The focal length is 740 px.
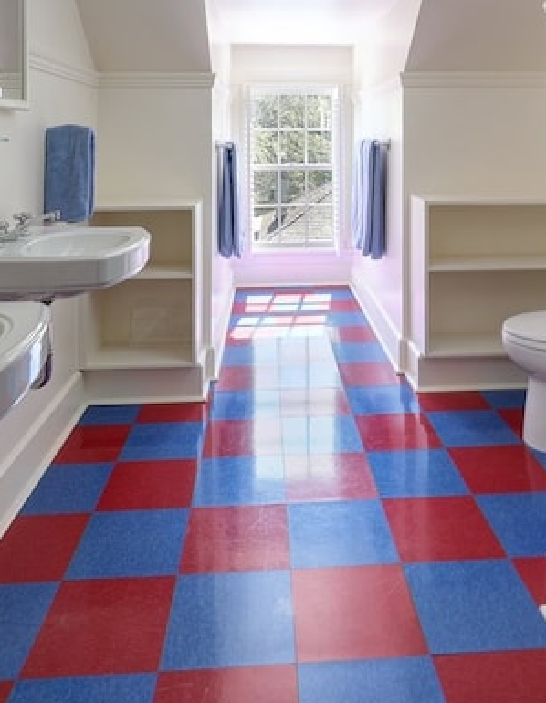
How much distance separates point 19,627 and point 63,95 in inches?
75.8

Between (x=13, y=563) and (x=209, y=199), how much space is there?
73.4 inches

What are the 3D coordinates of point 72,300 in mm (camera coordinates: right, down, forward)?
(-846, -235, 3161)

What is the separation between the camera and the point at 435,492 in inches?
100

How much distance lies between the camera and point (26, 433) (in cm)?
262

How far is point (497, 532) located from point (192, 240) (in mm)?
1735

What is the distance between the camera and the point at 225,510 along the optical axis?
96.9 inches

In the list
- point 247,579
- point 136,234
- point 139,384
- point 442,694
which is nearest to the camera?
point 442,694

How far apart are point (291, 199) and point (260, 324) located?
55.2 inches

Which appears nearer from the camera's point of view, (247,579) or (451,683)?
(451,683)

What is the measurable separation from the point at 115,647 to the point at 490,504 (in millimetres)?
1221

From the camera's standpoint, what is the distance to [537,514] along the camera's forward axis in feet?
7.84

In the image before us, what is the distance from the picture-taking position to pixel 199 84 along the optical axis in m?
3.36

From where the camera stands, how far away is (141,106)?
11.1 feet

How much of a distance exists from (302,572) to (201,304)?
1561 millimetres

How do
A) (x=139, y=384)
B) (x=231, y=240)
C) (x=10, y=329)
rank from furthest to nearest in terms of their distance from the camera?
(x=231, y=240)
(x=139, y=384)
(x=10, y=329)

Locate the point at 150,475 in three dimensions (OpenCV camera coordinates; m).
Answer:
(-0.42, 0.41, 2.72)

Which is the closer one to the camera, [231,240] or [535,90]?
[535,90]

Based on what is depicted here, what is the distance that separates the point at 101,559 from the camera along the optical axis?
221cm

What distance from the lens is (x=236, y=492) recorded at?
8.45ft

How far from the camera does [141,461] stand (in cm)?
283

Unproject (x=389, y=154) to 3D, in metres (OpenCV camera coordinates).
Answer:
(0.66, -1.12, 4.00)

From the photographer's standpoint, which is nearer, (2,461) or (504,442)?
(2,461)
